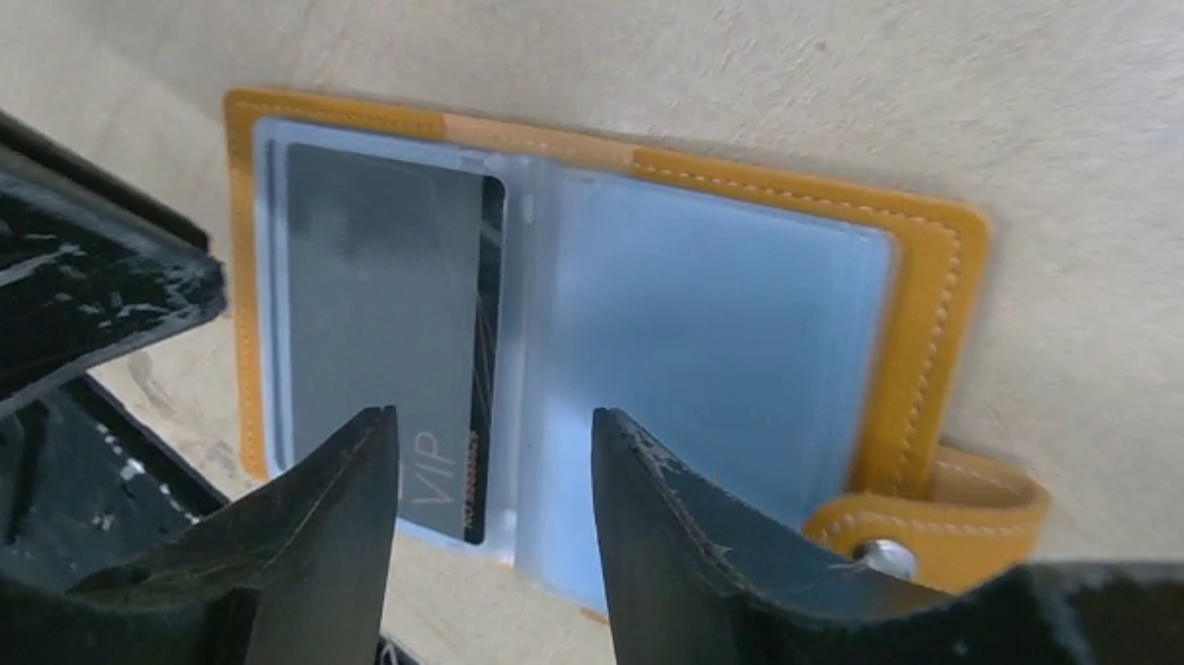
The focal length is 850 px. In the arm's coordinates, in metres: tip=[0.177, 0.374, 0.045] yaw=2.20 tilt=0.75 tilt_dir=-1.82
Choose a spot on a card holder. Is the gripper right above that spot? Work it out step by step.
Card holder: at (500, 273)
Going straight down, the gripper lands at: (559, 385)
Offset right in the picture ≈ -0.014 m
Offset up in the picture ≈ 0.021 m
Picture right, in the arm's axes = (cos(yaw), sin(yaw)) = (cos(2.20), sin(2.20)) = (-0.589, 0.808)
Picture up, in the arm's axes = (-sin(yaw), cos(yaw)) = (-0.808, -0.589)
Move = offset right × picture right + offset up × picture up = -0.014 × (-0.589, 0.808) + 0.021 × (-0.808, -0.589) = (-0.009, -0.024) m
New position = tip + move = (0.177, 0.374) + (-0.009, -0.024) = (0.168, 0.350) m
Distance to move = √((-0.009)² + (-0.024)²) = 0.026 m
Lined up (within 0.02 m)? 0.026 ≥ 0.02, so no
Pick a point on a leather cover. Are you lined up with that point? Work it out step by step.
Leather cover: at (925, 506)
Going straight down, the gripper lands at: (559, 385)
Offset right in the picture ≈ 0.068 m
Offset up in the picture ≈ -0.001 m
Picture right, in the arm's axes = (cos(yaw), sin(yaw)) = (cos(2.20), sin(2.20)) = (-0.589, 0.808)
Picture up, in the arm's axes = (-sin(yaw), cos(yaw)) = (-0.808, -0.589)
Move = offset right × picture right + offset up × picture up = 0.068 × (-0.589, 0.808) + (-0.001) × (-0.808, -0.589) = (-0.039, 0.056) m
New position = tip + move = (0.177, 0.374) + (-0.039, 0.056) = (0.138, 0.430) m
Distance to move = √((-0.039)² + 0.056²) = 0.068 m
Lined up (within 0.02 m)? 0.068 ≥ 0.02, so no
